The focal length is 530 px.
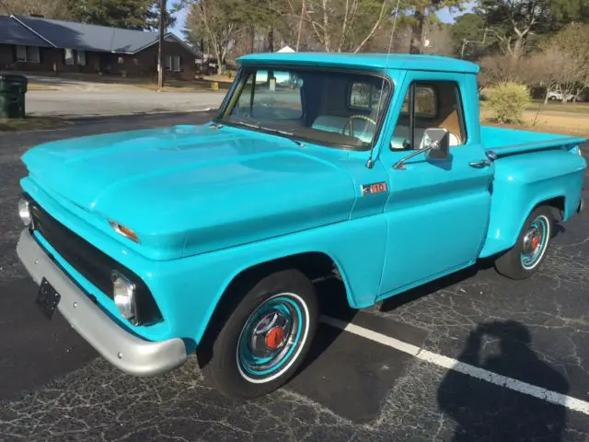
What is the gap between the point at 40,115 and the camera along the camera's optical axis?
15625 millimetres

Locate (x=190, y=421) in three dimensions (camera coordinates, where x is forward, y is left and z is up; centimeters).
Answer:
(282, 56, -107)

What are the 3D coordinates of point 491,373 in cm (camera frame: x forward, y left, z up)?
(343, -129, -99)

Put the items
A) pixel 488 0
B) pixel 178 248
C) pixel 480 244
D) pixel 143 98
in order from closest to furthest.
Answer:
pixel 178 248, pixel 480 244, pixel 143 98, pixel 488 0

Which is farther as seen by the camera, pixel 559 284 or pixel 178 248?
pixel 559 284

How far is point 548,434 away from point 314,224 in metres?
1.72

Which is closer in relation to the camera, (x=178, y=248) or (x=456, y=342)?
(x=178, y=248)

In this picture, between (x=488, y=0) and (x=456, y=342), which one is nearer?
(x=456, y=342)

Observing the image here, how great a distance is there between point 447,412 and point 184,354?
5.15 feet

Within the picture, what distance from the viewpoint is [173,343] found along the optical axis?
7.91 feet

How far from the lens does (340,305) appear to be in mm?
4250

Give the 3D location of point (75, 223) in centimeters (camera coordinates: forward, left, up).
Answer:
(277, 116, -1)

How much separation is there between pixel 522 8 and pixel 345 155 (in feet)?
191

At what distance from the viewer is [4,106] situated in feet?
44.6

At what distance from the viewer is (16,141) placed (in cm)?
1088

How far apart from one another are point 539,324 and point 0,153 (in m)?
9.19

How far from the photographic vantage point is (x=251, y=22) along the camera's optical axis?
45.7m

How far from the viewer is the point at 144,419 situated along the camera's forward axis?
111 inches

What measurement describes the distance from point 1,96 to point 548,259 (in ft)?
44.2

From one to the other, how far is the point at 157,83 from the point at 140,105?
2236cm

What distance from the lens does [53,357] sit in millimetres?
3305

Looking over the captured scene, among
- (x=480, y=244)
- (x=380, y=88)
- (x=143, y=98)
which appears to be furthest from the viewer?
(x=143, y=98)

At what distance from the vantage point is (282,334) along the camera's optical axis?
305cm
